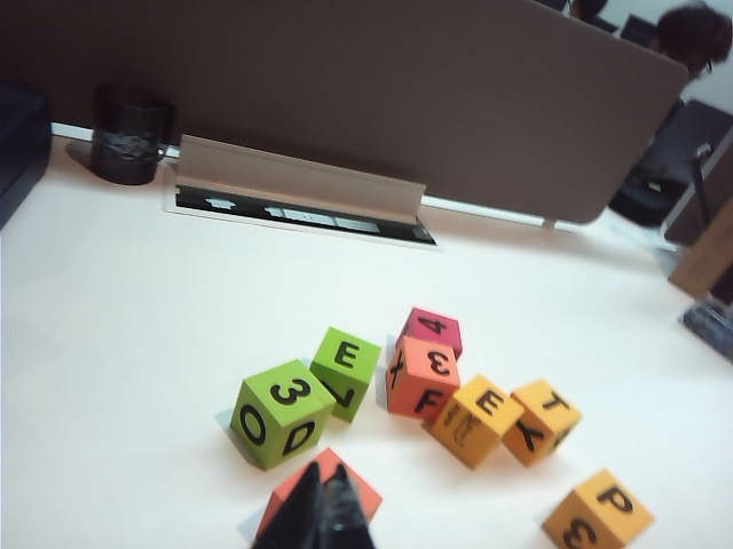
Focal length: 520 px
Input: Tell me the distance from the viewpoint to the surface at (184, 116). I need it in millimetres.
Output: 693
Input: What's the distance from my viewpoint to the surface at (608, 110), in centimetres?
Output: 88.6
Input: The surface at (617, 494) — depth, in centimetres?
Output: 40.5
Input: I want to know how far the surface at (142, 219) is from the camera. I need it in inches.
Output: 23.0
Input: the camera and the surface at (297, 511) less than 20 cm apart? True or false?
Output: true
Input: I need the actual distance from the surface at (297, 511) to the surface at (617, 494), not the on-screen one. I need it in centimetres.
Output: 40.3
